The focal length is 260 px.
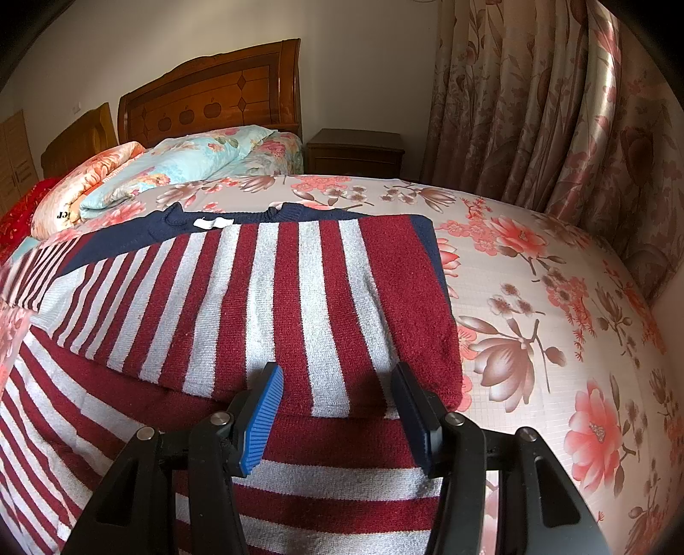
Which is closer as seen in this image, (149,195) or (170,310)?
(170,310)

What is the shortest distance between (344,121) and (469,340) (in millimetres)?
1573

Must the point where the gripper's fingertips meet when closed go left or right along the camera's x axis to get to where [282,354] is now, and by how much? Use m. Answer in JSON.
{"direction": "left", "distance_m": 0.029}

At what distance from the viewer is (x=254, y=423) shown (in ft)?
0.253

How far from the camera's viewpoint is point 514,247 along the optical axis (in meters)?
0.215

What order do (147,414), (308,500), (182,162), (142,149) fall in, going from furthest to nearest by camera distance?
(142,149), (182,162), (147,414), (308,500)

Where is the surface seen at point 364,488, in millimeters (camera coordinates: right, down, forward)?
(12, 84, 91)

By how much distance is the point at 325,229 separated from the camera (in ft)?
0.640

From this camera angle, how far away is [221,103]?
3.765ft

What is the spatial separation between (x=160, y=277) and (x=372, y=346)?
6.45 inches

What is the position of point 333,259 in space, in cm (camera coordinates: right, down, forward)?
(-0.3, -2.4, 17.3)

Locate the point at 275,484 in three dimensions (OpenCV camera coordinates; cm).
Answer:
(-2.8, 8.4, 9.3)

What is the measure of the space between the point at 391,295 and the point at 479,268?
0.097m

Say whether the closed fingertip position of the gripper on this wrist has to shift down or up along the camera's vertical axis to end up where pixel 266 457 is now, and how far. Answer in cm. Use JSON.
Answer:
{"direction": "down", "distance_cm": 3.8}

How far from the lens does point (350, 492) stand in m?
0.090

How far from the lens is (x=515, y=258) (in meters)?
0.202

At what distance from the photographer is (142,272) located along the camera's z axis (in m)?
0.175

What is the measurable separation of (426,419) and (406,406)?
0.015 metres

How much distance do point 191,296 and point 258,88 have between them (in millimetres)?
1569

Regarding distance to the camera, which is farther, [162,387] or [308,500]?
[162,387]

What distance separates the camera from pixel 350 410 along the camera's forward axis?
11.4cm

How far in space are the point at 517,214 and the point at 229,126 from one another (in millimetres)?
1622

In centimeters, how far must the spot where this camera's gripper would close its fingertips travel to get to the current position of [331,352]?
0.9

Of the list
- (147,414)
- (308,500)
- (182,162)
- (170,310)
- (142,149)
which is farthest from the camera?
(142,149)

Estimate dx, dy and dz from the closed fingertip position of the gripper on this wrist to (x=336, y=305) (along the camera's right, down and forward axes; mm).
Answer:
(-2, -31, 20)

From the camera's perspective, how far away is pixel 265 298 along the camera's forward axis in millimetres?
151
